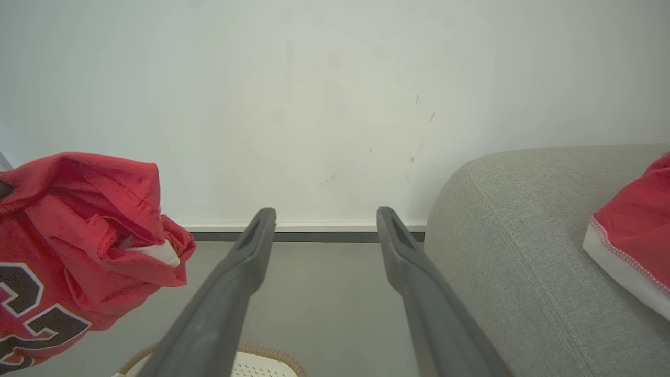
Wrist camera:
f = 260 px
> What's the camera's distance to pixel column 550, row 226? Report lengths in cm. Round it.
~25 centimetres
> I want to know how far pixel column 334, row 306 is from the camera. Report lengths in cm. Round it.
~57 centimetres
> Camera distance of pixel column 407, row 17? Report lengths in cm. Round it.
~41 centimetres
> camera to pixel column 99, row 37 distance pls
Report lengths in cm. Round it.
~48 centimetres
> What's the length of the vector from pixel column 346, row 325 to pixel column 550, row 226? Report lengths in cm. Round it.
~41 centimetres
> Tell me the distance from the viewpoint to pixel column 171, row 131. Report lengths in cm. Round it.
~57 centimetres
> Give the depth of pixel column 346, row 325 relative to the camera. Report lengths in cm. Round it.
~53 centimetres
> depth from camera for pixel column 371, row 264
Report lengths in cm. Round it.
~65 centimetres
